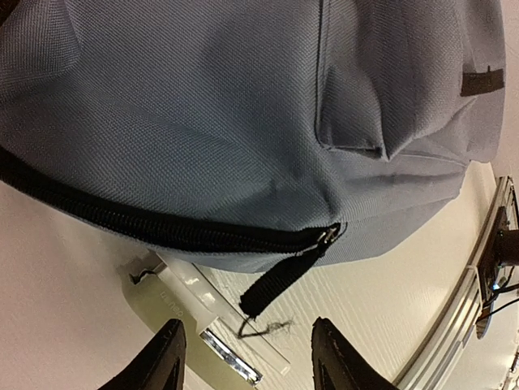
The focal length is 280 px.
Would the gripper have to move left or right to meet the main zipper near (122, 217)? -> left
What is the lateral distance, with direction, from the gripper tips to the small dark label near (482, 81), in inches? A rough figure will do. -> 4 in to the right
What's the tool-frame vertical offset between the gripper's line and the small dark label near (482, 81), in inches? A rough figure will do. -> 4 in up
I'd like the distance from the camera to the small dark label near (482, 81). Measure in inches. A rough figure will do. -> around 3 in
